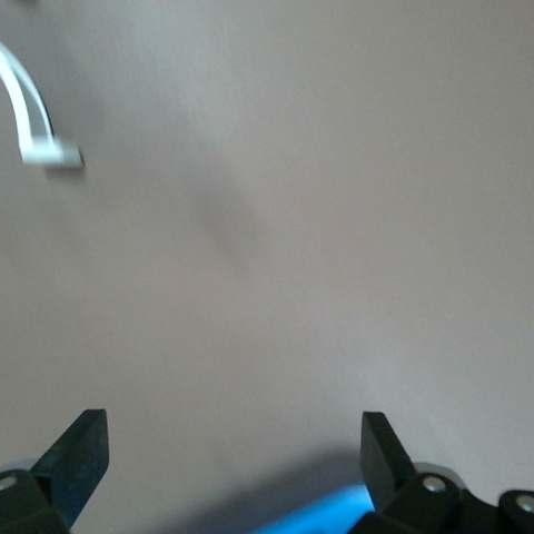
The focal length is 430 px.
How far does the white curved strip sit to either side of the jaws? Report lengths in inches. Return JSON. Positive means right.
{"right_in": -4.8}

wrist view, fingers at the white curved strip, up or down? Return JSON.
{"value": "up"}

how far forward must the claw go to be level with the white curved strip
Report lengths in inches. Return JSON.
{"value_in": 4.1}

